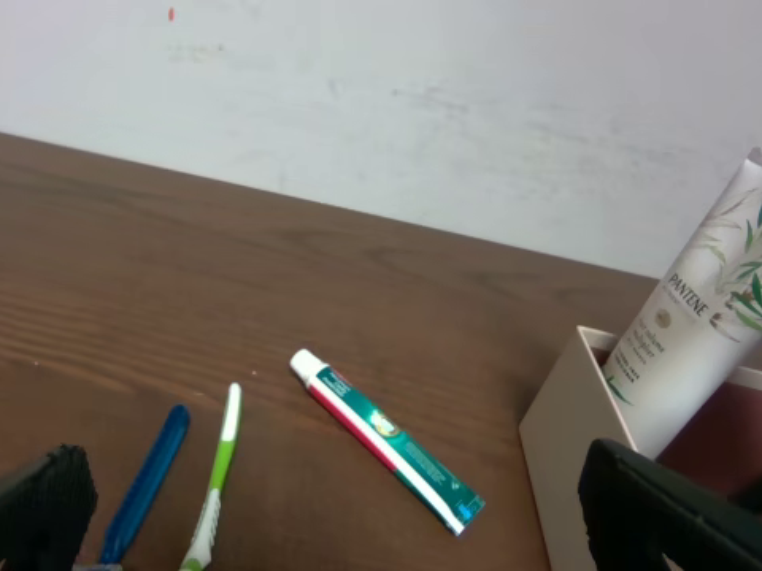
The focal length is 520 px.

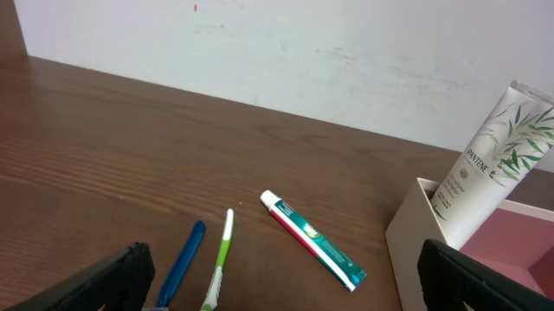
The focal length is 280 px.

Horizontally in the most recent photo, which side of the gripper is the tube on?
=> Right.
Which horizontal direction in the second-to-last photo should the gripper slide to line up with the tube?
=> Right.
